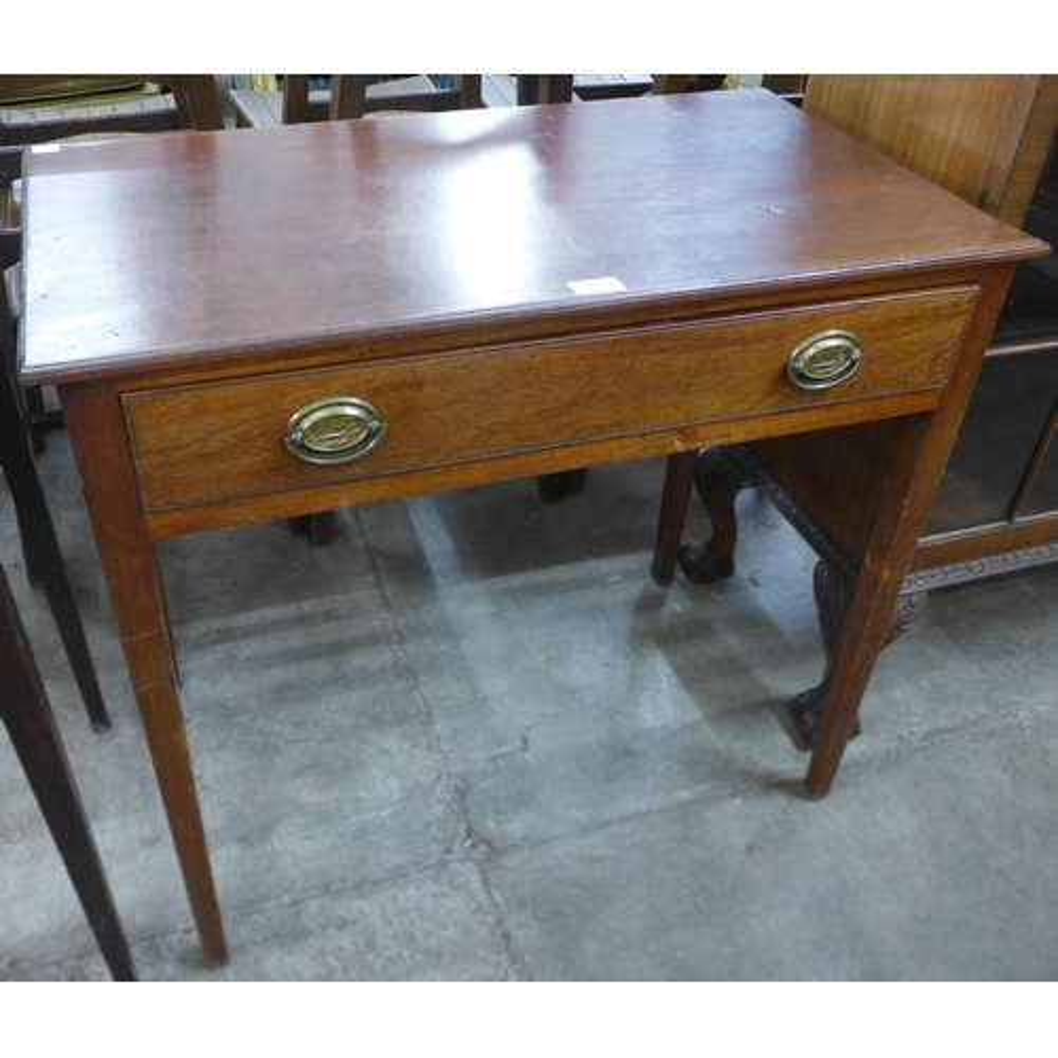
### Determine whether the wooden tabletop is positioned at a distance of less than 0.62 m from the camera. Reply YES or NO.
NO

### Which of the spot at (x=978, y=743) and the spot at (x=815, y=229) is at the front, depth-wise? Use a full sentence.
Comparing the spot at (x=978, y=743) with the spot at (x=815, y=229), the nearer to the camera is the spot at (x=815, y=229).

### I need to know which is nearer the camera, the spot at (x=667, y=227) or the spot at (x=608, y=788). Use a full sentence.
The nearer to the camera, of the spot at (x=667, y=227) and the spot at (x=608, y=788), is the spot at (x=667, y=227).

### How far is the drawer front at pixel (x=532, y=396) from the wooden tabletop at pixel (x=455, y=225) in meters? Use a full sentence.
The estimated distance from the wooden tabletop at pixel (x=455, y=225) to the drawer front at pixel (x=532, y=396) is 0.18 m.

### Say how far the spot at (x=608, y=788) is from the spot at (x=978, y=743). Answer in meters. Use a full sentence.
The direct distance between the spot at (x=608, y=788) and the spot at (x=978, y=743) works out to 0.45 m.

